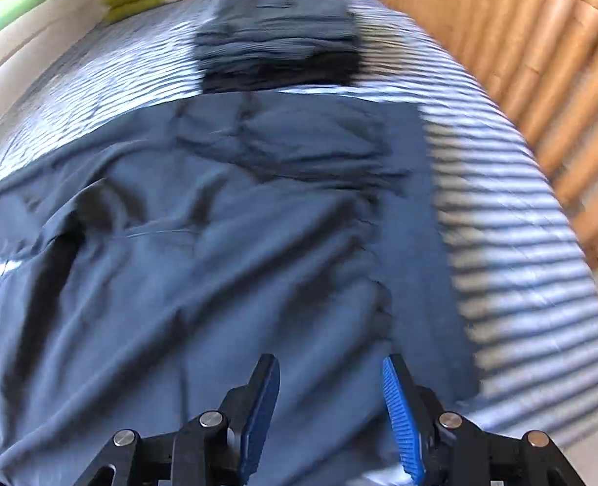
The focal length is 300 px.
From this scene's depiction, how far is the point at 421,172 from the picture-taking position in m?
0.205

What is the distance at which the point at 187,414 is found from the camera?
0.498 feet

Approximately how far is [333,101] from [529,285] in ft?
0.784

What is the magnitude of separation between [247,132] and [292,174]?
65 millimetres

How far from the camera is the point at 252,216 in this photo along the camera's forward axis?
19.4 cm

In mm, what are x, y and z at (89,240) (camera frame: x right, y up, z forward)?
(-179, 9, 214)

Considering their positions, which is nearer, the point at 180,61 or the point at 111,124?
the point at 111,124

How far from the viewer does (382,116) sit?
10.17 inches

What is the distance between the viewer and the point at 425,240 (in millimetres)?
176

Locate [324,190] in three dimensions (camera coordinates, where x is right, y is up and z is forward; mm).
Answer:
(16, 34, 194)

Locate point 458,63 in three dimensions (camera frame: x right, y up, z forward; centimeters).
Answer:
(23.1, 28.8, 35.9)

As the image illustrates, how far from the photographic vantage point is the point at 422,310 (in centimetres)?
15.9

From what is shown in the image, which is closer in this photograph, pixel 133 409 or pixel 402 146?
pixel 133 409

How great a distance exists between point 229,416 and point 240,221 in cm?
14.5

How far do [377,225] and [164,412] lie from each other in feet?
0.592

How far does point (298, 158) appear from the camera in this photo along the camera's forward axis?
0.242 metres

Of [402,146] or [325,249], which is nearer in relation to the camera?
[325,249]

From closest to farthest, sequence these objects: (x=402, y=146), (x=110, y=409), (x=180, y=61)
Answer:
1. (x=110, y=409)
2. (x=402, y=146)
3. (x=180, y=61)

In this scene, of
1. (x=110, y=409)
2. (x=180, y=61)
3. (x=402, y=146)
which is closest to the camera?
(x=110, y=409)

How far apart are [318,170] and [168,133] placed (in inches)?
6.02

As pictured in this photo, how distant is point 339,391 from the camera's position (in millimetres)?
145

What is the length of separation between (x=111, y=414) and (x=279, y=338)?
13.0cm

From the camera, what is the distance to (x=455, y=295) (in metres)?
0.156
